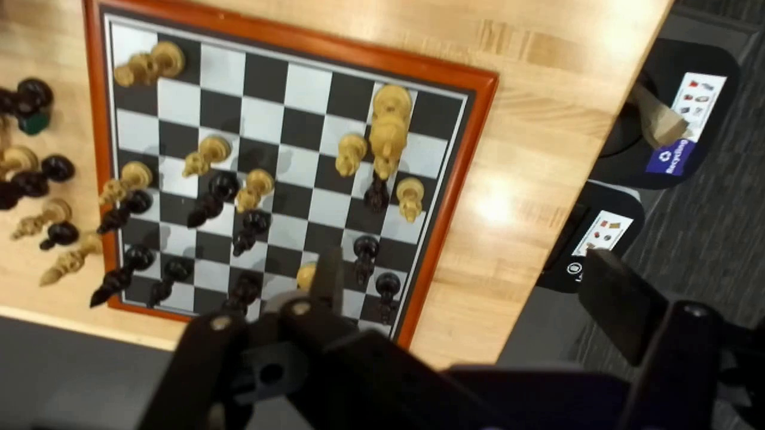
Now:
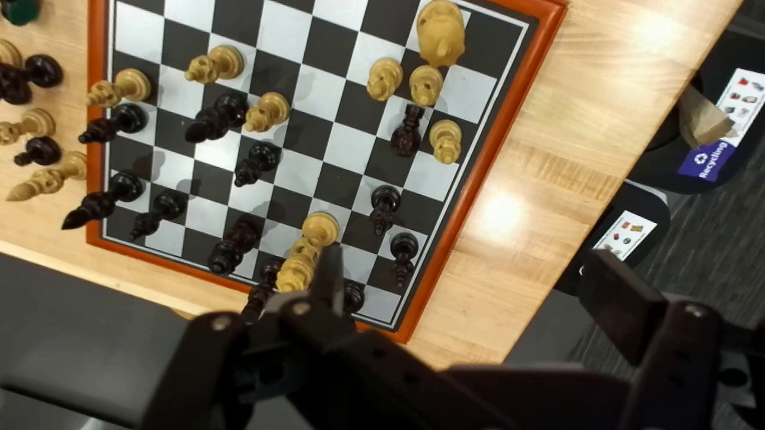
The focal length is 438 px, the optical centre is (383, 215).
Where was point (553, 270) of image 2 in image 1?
[522, 290]
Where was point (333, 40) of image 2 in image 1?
[304, 123]
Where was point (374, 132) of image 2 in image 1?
[349, 193]
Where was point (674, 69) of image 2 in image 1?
[598, 116]
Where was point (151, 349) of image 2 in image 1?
hidden
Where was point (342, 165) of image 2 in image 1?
[325, 222]
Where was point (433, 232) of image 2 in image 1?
[412, 269]
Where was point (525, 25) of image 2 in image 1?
[464, 97]
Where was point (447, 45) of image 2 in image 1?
[390, 148]
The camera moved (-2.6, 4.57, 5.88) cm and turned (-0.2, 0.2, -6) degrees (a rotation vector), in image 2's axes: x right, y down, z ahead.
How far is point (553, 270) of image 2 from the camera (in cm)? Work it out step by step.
In image 1: (522, 290)
Lens distortion: small
Corrected for the turn = (522, 290) rotated by (0.2, -0.2, 6) degrees = (512, 302)
Parallax in x = 512 − 553 = -41 px
Pixels from centre = 512 − 383 = 129 px
Depth = (focal length × move right − pixels from centre × move ahead) ÷ parallax = (438 × (-2.6) − 129 × 5.88) ÷ (-41) = (-1138.8 − 758.52) ÷ (-41) = -1897.32 ÷ (-41) = 46.3 cm
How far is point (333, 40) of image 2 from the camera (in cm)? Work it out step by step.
In image 1: (304, 123)
Lens distortion: small
Corrected for the turn = (304, 123) rotated by (0.2, -0.2, 6) degrees = (313, 114)
Parallax in y = 114 − 40 = 74 px
Pixels from centre = 114 − 215 = -101 px
Depth = (focal length × move down − pixels from centre × move ahead) ÷ parallax = (438 × 4.57 − (-101) × 5.88) ÷ 74 = (2001.66 − (-593.88)) ÷ 74 = 2595.54 ÷ 74 = 35.1 cm
